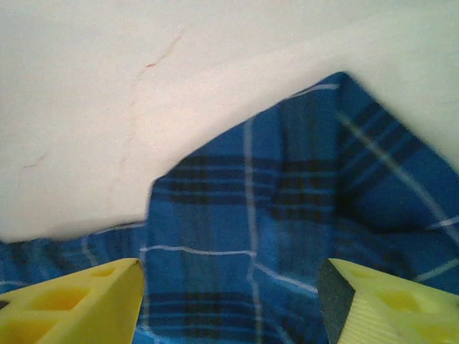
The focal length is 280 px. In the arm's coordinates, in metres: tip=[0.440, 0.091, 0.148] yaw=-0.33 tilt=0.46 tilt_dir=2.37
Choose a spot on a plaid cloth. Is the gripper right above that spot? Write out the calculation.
Plaid cloth: at (319, 178)
Spot straight below the gripper: (294, 187)
Offset right in the picture ~ 0.014 m
Offset up in the picture ~ 0.007 m
Picture right, in the arm's axes = (cos(yaw), sin(yaw)) = (cos(-0.33), sin(-0.33)) = (0.946, -0.324)
Picture up, in the arm's axes = (-sin(yaw), cos(yaw)) = (0.324, 0.946)
Move = offset right * picture right + offset up * picture up = 0.014 * (0.946, -0.324) + 0.007 * (0.324, 0.946) = (0.016, 0.002) m
Goal = tip + move = (0.440, 0.091) + (0.016, 0.002) = (0.456, 0.093) m
Distance to move = sqrt(0.016**2 + 0.002**2) = 0.016 m
Lined up (within 0.02 m)? 0.016 < 0.02, so yes
